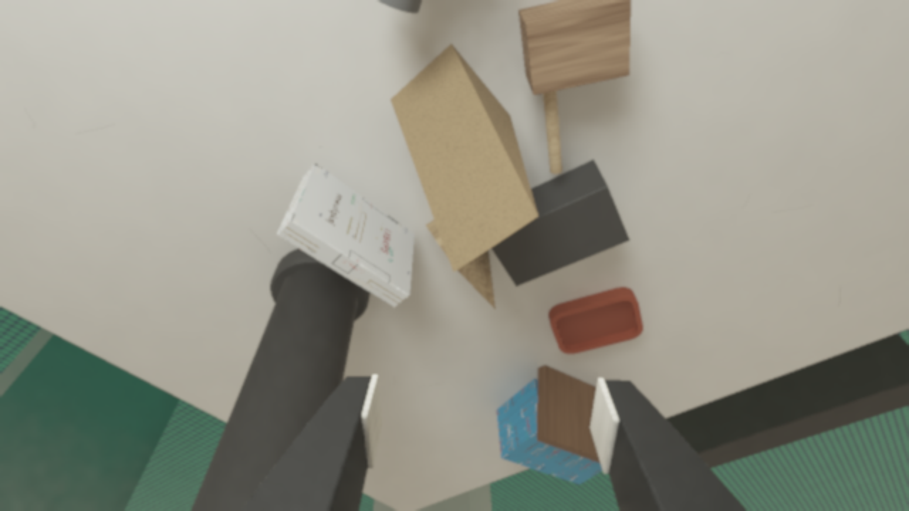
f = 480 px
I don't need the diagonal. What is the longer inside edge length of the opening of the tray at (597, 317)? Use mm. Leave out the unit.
76

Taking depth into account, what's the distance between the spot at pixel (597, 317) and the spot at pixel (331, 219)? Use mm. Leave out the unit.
285

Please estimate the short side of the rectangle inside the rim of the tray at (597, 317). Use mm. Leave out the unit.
55

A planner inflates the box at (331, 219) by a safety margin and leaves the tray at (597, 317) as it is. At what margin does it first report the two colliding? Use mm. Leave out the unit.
163

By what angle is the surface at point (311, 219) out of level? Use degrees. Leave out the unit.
90

